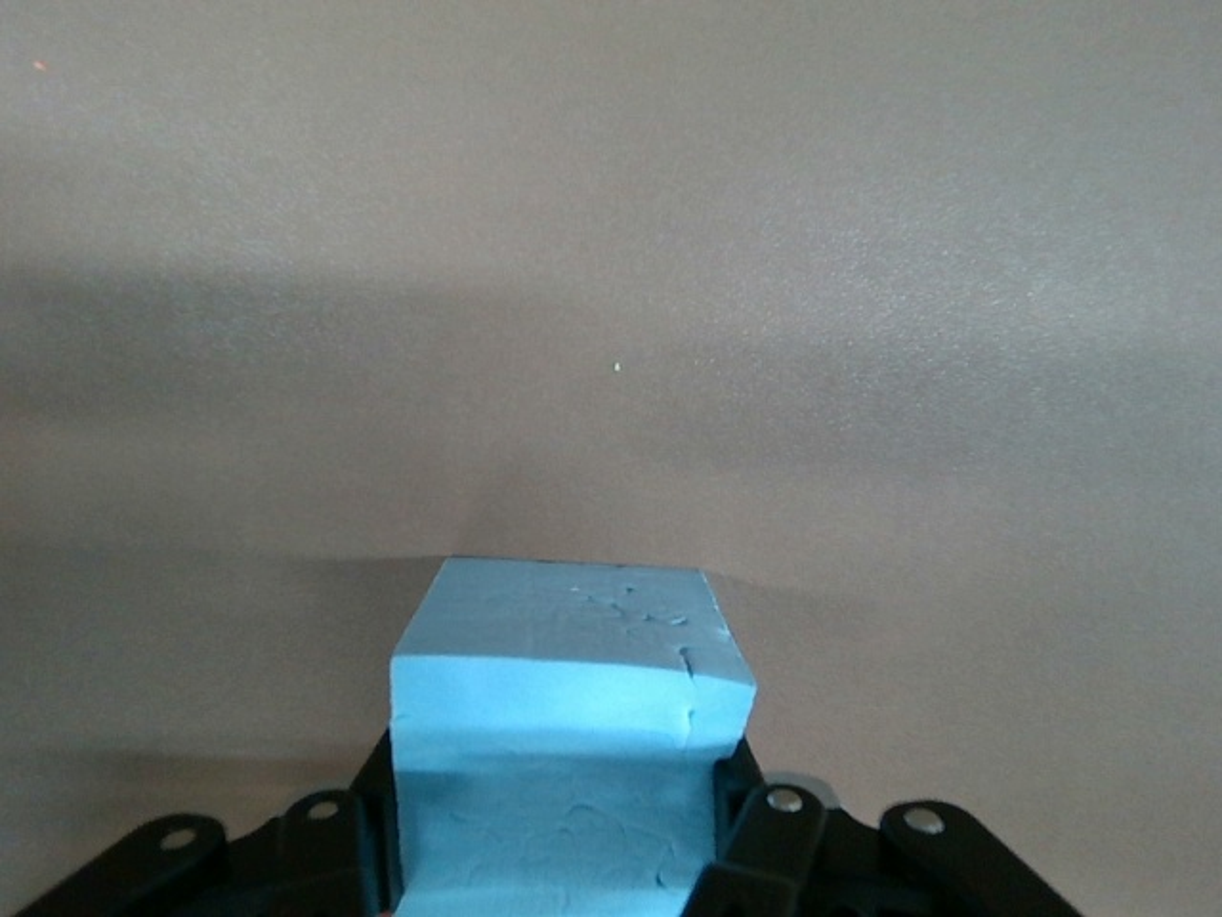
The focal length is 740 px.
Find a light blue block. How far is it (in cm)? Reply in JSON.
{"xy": [569, 698], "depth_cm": 12.0}
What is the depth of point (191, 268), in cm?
16.3
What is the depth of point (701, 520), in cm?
17.8
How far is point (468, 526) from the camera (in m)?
0.176
